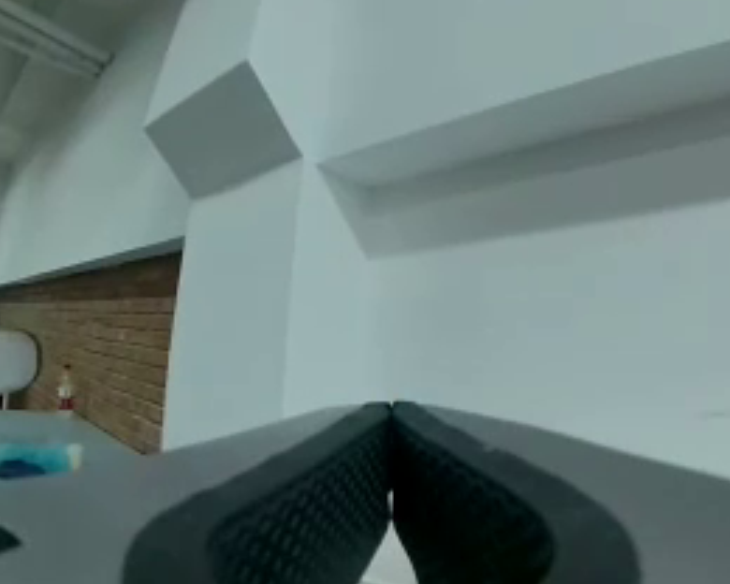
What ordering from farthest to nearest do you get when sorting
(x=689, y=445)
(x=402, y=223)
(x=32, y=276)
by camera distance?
(x=32, y=276)
(x=402, y=223)
(x=689, y=445)

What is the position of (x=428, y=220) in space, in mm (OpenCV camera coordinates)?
(110, -123, 726)

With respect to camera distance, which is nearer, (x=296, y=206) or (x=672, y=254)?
(x=672, y=254)

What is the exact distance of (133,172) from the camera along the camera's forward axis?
1.416 meters

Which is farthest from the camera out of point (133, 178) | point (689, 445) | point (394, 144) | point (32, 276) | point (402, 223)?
point (32, 276)

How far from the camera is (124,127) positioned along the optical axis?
1609mm

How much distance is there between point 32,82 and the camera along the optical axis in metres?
2.746

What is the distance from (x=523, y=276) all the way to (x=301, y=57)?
1.817 ft

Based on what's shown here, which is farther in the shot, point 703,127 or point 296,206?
point 296,206

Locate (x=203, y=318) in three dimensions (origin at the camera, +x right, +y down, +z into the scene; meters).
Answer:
(-0.313, 0.058, 0.815)

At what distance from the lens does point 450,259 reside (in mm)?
689

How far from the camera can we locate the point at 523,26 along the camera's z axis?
493 millimetres

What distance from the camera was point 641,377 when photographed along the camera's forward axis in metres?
0.489

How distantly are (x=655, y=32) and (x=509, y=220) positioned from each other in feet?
1.113

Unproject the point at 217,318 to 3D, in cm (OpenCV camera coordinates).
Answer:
(-27.3, 5.4, 78.2)

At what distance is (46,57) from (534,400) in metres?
3.055

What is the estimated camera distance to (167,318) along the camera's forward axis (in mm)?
1310

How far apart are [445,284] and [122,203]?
4.235 feet

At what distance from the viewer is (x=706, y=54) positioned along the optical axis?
1.170ft

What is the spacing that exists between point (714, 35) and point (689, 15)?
4.2 centimetres

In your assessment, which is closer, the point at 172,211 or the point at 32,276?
the point at 172,211

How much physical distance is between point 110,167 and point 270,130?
4.308ft

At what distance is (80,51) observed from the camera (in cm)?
207.7
